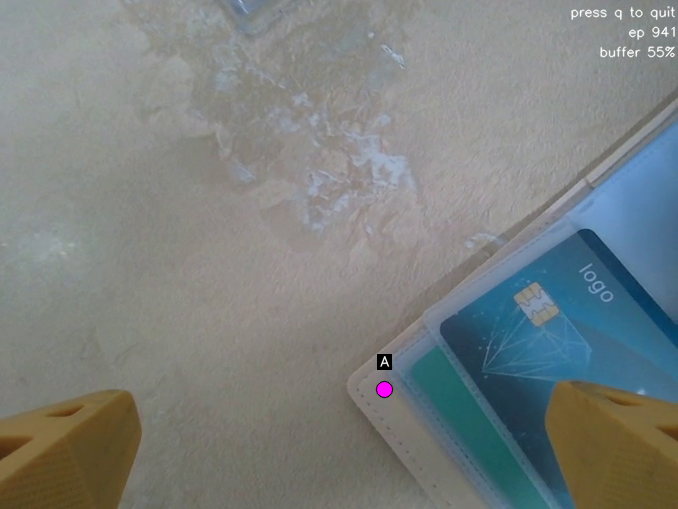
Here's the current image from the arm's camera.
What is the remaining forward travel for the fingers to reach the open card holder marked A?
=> roughly 30 millimetres
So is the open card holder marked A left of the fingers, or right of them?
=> right
